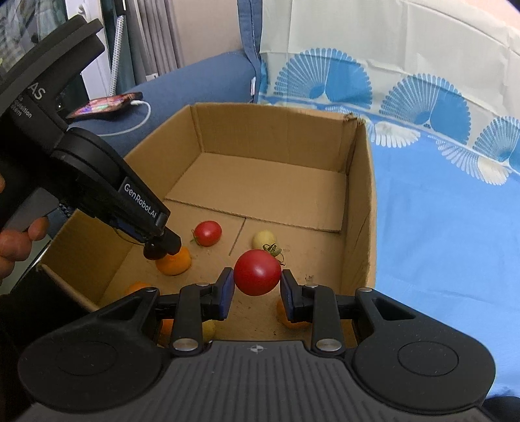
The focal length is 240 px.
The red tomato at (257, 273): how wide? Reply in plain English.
About 2.7 centimetres across.
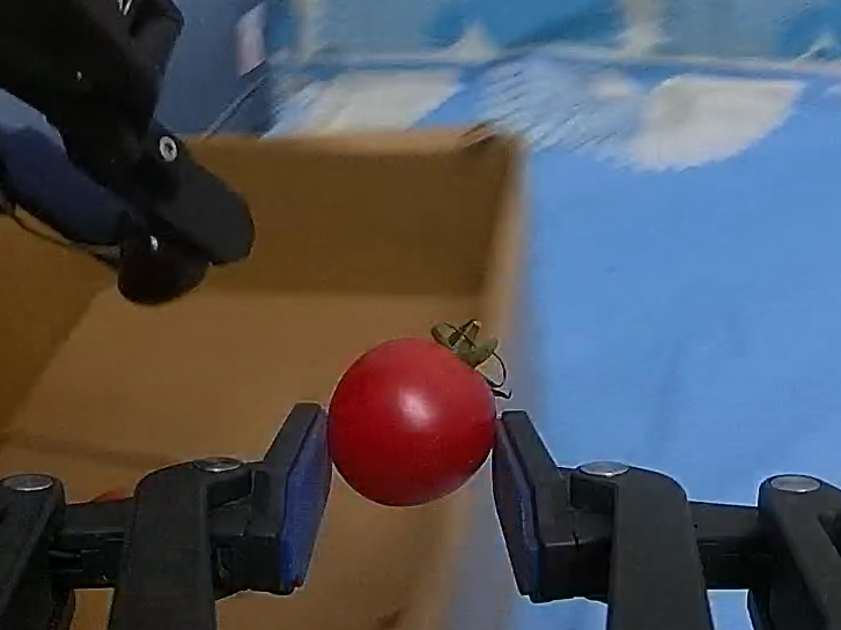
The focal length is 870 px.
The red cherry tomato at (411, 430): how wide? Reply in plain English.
About 2.7 centimetres across.
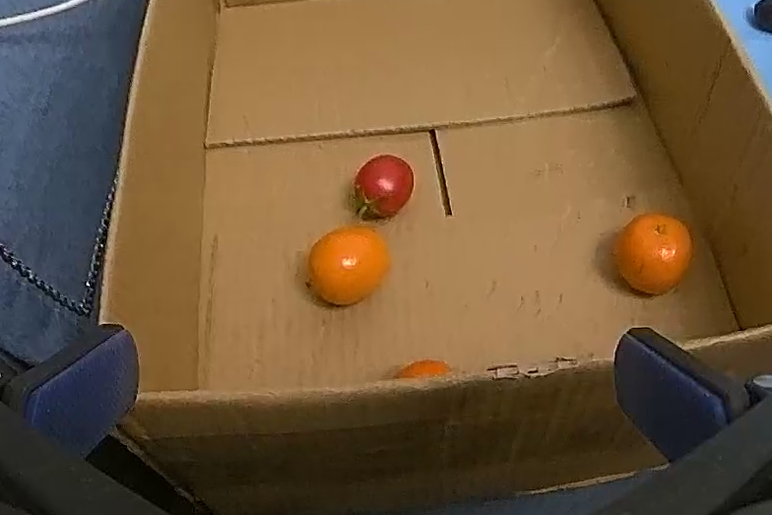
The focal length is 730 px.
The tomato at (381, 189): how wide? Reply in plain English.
About 3.2 centimetres across.
